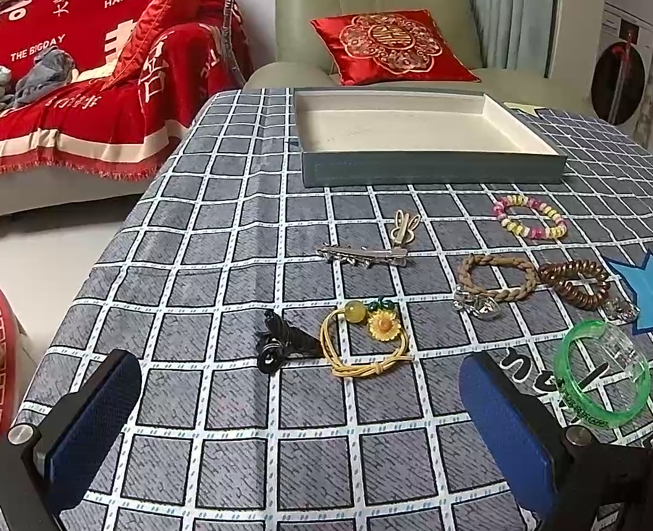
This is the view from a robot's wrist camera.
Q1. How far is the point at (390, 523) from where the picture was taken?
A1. 13.9 cm

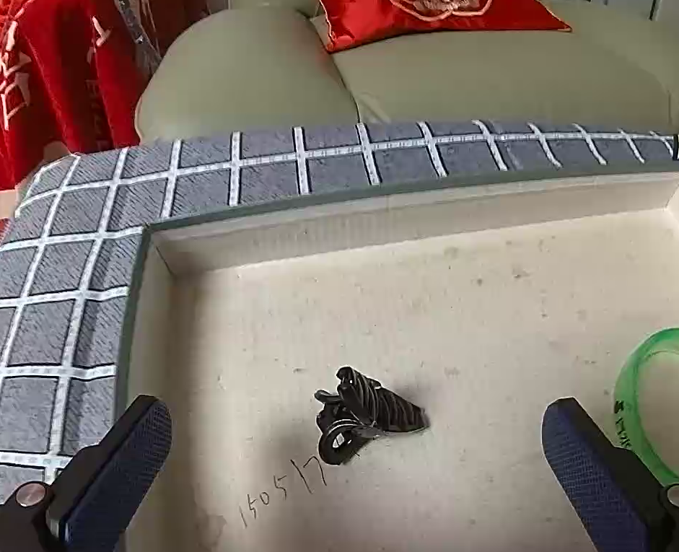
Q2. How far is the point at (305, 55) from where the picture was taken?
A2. 53.4 cm

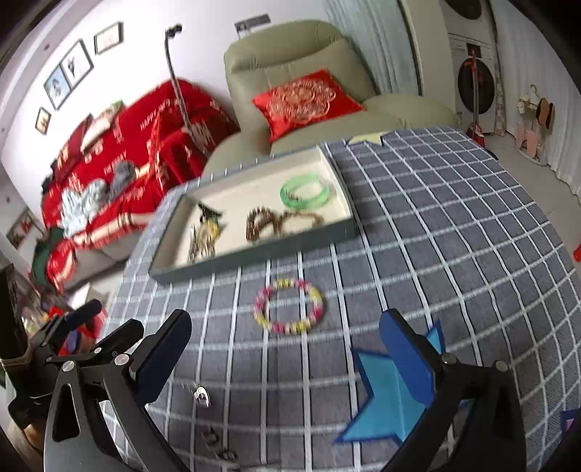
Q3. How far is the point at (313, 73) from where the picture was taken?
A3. 85.7 cm

